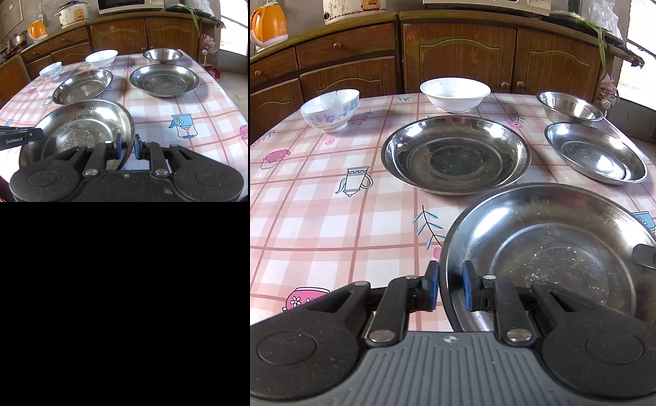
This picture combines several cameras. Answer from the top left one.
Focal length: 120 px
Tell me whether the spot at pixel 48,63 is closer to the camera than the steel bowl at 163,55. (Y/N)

N.

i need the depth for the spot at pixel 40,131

It's about 16.9 cm away.

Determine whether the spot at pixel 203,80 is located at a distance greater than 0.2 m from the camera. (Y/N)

Y.

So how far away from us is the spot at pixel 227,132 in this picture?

It's 17.8 cm away.

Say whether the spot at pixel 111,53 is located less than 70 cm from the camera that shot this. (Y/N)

Y.

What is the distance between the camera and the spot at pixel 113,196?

3.9 cm or so.

